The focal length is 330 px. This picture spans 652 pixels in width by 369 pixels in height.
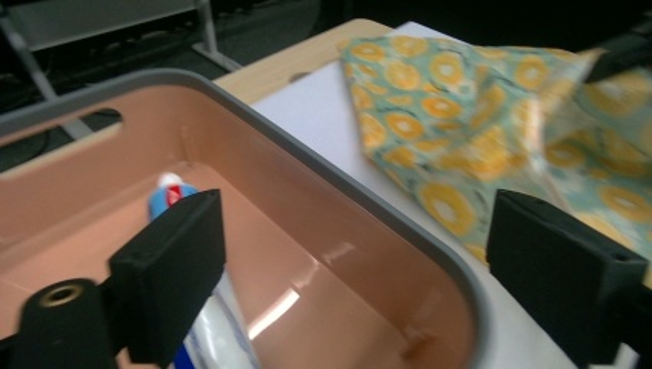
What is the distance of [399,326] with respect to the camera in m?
0.214

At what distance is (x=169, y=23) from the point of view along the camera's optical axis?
5.610 feet

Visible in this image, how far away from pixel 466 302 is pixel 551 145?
0.969 feet

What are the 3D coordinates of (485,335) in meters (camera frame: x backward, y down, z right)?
(-0.133, 0.061, 0.064)

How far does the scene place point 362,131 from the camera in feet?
1.112

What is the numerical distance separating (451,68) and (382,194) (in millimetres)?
249

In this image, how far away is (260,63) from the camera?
1.534 ft

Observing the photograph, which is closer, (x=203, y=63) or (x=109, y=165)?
(x=109, y=165)

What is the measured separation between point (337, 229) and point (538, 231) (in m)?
0.143

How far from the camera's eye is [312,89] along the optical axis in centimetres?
40.0

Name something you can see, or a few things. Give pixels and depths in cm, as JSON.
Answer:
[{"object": "salmon basket", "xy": [431, 248], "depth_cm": 16.1}]

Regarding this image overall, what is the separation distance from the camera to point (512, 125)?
0.230 m

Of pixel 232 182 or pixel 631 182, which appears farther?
pixel 631 182

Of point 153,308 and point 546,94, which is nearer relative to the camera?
point 153,308

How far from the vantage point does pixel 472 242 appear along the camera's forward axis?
0.255 m

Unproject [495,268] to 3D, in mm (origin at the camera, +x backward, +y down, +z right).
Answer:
(-89, 22, 46)

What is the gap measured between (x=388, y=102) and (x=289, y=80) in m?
0.139

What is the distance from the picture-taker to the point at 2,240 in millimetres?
223
